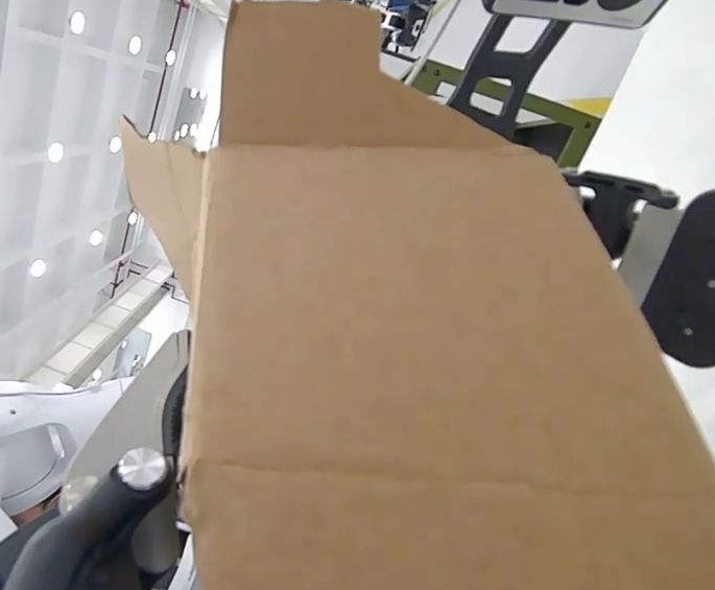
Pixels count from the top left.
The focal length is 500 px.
Which is nearest the camera out of the carton seen at (433,445) and the surface at (289,40)?
A: the carton seen at (433,445) B: the surface at (289,40)

A

What's the depth of the surface at (6,233) in this frame?
A: 197.6 in B: 287.2 in C: 93.6 in D: 136.0 in

A

Depth estimate for the surface at (42,350), please.
A: 378.9 in B: 233.0 in

B

the camera and the surface at (228,122) more than 8 in apart?
A: No B: Yes

A

What distance separates the surface at (589,394) from the camera?
A: 3.5 in B: 5.2 in C: 7.9 in

A

Out of the surface at (410,118) and the surface at (333,362), which one is the farther away?
A: the surface at (410,118) B: the surface at (333,362)

A

Report the point-to-point distance between the carton seen at (433,445) and the surface at (6,233).
A: 253.2 in B: 382.9 in C: 875.2 in D: 578.8 in

A

